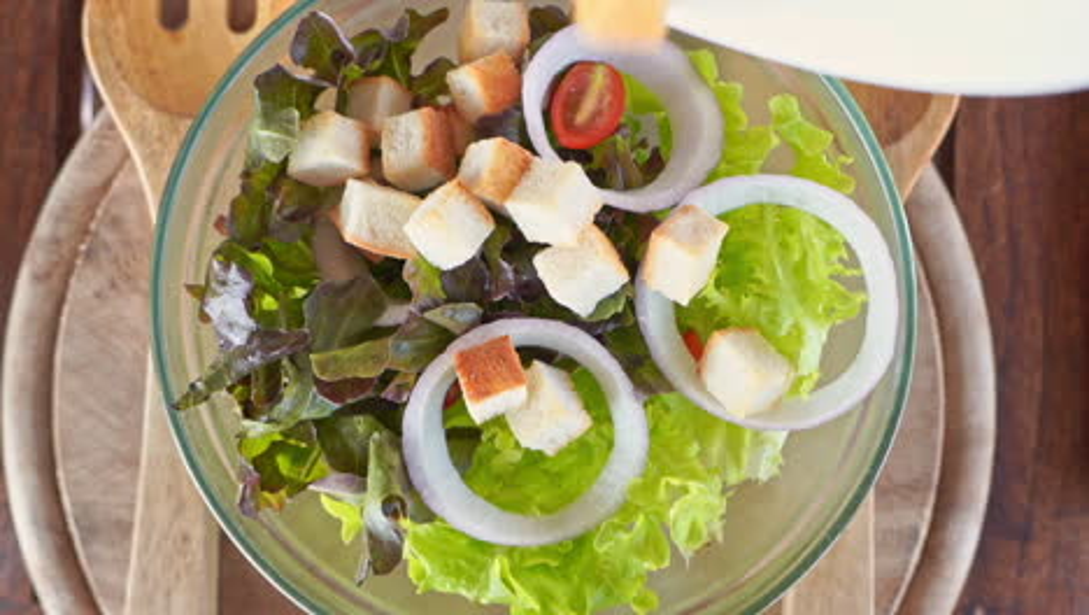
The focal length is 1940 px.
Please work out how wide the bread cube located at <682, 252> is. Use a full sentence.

The span of the bread cube located at <682, 252> from edge to edge is 1.9 cm.

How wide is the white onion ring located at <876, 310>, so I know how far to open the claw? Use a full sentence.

The estimated width of the white onion ring located at <876, 310> is 7.4 cm.

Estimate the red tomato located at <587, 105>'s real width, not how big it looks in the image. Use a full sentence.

The true width of the red tomato located at <587, 105> is 2.1 cm.

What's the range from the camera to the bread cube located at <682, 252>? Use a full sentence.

The bread cube located at <682, 252> sits 53.1 cm from the camera.

